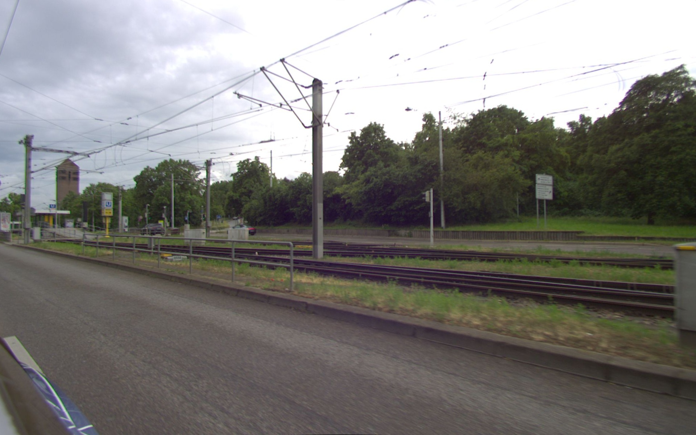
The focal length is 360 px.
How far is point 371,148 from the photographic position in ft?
152

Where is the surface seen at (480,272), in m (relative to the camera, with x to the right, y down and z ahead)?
(4.11, 1.63, 10.74)

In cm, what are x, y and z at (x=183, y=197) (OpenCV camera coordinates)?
(-3419, -389, 7780)

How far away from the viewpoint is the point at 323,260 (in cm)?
1454

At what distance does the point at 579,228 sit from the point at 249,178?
48.7m

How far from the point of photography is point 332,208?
132 ft

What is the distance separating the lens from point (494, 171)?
2936 centimetres

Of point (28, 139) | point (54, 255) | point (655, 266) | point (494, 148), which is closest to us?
point (655, 266)

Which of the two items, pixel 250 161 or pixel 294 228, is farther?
pixel 250 161

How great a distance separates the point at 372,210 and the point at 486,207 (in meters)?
10.3

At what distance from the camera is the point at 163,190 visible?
7447cm

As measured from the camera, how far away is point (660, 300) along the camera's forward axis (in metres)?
6.51

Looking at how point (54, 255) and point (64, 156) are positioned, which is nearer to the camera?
point (54, 255)

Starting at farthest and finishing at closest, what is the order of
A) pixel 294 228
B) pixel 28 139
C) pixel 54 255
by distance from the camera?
1. pixel 294 228
2. pixel 28 139
3. pixel 54 255

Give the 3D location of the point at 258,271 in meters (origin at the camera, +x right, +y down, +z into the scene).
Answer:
(-2.47, 1.59, 10.66)

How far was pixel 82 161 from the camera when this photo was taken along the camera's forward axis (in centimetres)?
2975

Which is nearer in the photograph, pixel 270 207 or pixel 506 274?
pixel 506 274

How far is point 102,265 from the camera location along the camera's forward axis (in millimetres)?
12741

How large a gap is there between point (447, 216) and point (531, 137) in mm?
17722

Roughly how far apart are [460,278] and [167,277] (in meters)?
7.54

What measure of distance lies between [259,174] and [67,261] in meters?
46.3

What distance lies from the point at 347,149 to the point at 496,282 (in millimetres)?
41151

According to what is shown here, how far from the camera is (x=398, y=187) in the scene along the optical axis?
34.3 m
